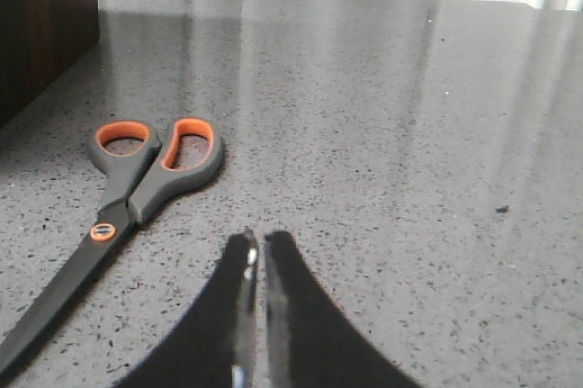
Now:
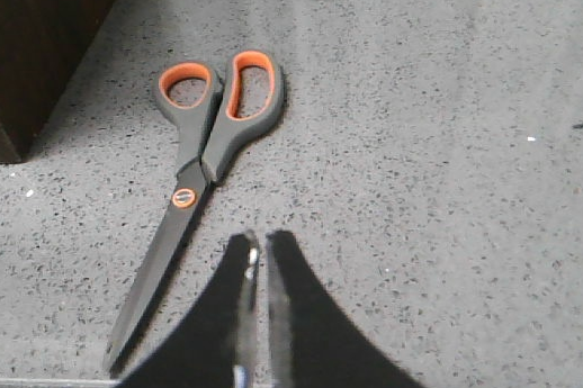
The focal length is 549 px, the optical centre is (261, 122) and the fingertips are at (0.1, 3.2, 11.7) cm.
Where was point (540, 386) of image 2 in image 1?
out of view
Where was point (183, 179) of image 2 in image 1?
[105, 216]
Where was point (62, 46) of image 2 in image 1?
[1, 92]
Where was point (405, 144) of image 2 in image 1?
[337, 210]
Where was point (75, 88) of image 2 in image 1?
[6, 135]
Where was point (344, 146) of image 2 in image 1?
[277, 207]
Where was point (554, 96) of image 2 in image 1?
[477, 185]
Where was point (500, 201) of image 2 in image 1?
[427, 265]
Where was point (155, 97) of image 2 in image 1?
[89, 147]
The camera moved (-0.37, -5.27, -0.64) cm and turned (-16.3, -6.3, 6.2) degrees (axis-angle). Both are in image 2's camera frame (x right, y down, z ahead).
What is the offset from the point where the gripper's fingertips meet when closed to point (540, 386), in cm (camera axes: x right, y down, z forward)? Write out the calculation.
Same point in image 1: out of view, so can't triangulate
Depth ≈ 19.3 cm
Right of the camera = (x - centre x) · depth / focal length = (540 - 261) · 19.3 / 549 = 9.8 cm
Down from the camera = (y - centre y) · depth / focal length = (386 - 122) · 19.3 / 549 = 9.3 cm
From the fingertips = (right, down, depth) - fingertips = (9.8, 9.3, 19.3) - (0.1, 3.2, 11.7) = (9.7, 6.1, 7.6) cm
Is that point where the fingertips would close? no
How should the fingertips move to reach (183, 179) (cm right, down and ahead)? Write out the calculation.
Same point in image 1: (105, 216)
Lens distortion: small
Without the rotation = (105, 216) rotated by (16.3, 6.3, -6.2) degrees = (172, 71)
Shift in y = 71 - 179 = -108 px
Pixels from centre = 71 - 122 = -51 px
Depth = (focal length · move down - pixels from centre · move ahead) / shift = (549 · (-5.27) - (-51) · (-0.64)) / (-108) = (-2893.23 - 32.64) / (-108) = -2925.87 / (-108) = 27.1 cm
Right of the camera = (x - centre x) · depth / focal length = (183 - 261) · 27.1 / 549 = -3.9 cm
Down from the camera = (y - centre y) · depth / focal length = (179 - 122) · 27.1 / 549 = 2.8 cm
From the fingertips = (right, down, depth) - fingertips = (-3.9, 2.8, 27.1) - (0.1, 3.2, 11.7) = (-4.0, -0.4, 15.4) cm
Is that point where the fingertips would close? no
